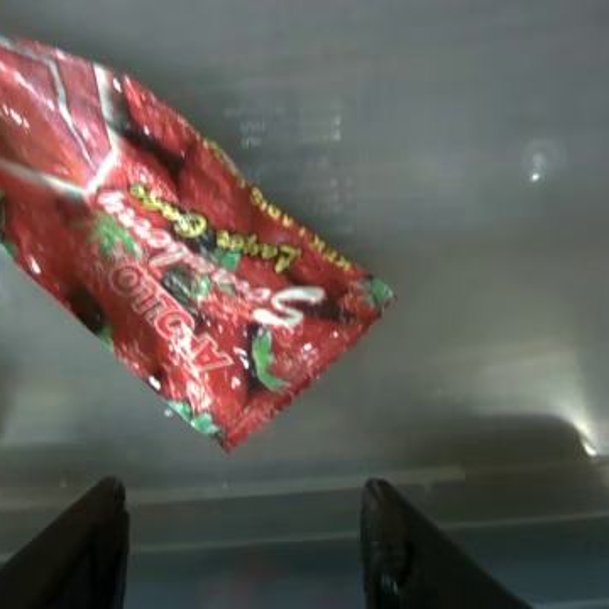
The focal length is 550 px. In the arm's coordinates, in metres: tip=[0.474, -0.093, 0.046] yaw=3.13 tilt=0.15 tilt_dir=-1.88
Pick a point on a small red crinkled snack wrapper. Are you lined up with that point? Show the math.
Small red crinkled snack wrapper: pixel (217, 295)
Where the gripper would land: (237, 411)
Error right in the image: about -0.004 m
Error up in the image: about 0.027 m
Image right, in the arm's axes = (cos(yaw), sin(yaw)) = (cos(3.13), sin(3.13)) = (-1.000, 0.012)
Image up, in the arm's axes = (-sin(yaw), cos(yaw)) = (-0.012, -1.000)
Move = error right * image right + error up * image up = -0.004 * (-1.000, 0.012) + 0.027 * (-0.012, -1.000) = (0.004, -0.027) m
Goal = tip + move = (0.474, -0.093) + (0.004, -0.027) = (0.478, -0.120) m
Length of the move = sqrt(0.004^2 + (-0.027)^2) = 0.027 m
Lined up (within 0.02 m)? 0.027 >= 0.02, so no
